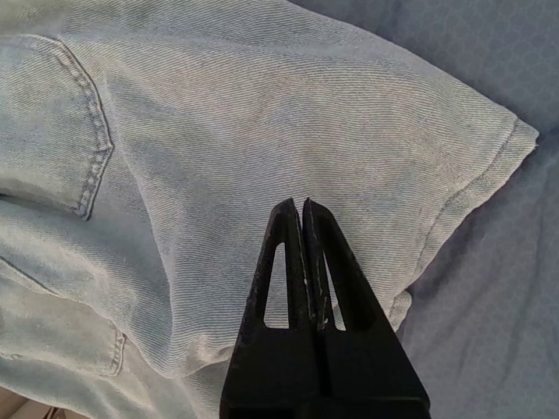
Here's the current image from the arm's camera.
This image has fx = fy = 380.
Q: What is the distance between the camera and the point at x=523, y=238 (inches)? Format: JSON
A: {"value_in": 8.9}
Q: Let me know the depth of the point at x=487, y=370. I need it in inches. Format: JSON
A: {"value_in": 10.3}
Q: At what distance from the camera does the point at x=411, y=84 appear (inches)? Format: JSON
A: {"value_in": 7.1}
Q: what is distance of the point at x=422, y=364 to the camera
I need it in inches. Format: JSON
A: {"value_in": 10.8}
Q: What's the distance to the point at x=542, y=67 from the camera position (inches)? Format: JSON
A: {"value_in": 7.9}
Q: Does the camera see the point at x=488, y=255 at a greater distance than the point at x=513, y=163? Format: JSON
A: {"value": true}
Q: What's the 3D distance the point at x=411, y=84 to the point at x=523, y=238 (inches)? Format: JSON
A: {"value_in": 4.8}
